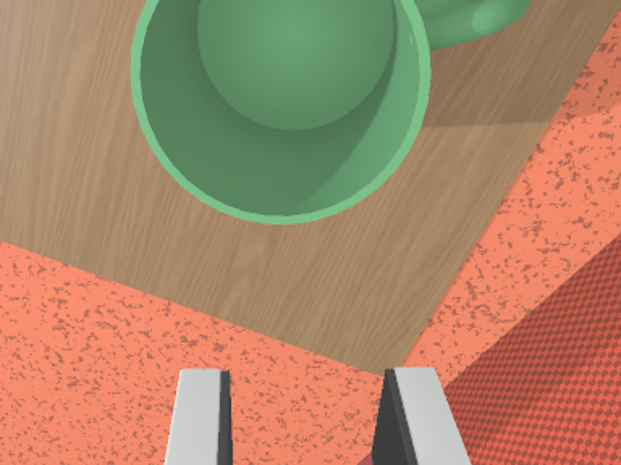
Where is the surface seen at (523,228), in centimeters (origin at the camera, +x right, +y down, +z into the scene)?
(10.0, -0.1, 32.0)

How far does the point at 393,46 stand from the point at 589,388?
2.056ft

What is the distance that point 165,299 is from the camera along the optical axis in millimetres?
341

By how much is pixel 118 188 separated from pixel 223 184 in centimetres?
11.3

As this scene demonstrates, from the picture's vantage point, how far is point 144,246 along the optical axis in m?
0.33

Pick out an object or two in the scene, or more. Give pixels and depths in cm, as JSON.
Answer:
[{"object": "mug", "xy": [295, 65], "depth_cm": 28.3}]

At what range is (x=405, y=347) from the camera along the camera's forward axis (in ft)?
1.15

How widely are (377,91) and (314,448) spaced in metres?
0.22

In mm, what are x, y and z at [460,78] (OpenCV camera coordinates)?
(63, -65, 288)

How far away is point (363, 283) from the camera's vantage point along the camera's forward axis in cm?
33.3

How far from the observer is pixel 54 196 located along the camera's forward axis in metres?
0.32

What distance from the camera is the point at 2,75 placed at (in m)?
0.29

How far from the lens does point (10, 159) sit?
1.012 feet

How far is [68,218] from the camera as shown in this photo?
1.055 ft
